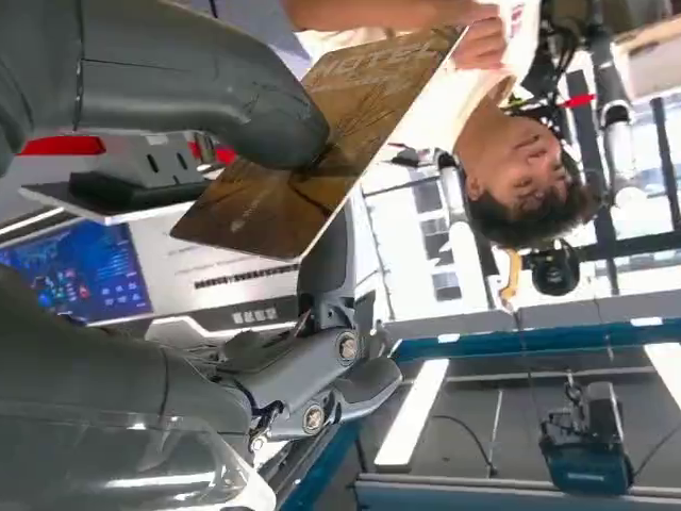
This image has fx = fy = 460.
Between the point at x=413, y=160 and the point at x=566, y=468, the nearer to the camera turns out to be the point at x=566, y=468.
distance from the point at x=181, y=334 to the point at x=151, y=285 is roughly 0.82 meters
In the real scene, the point at x=413, y=160 and the point at x=566, y=468 are separated by 2.29 meters, point to point.
Looking through the camera, the point at x=57, y=302 is about 6.67 meters away.
The distance from the camera to the point at x=151, y=285 is 6.28 meters.
Measured from the camera, the point at x=181, y=334 is 6.17 meters away.
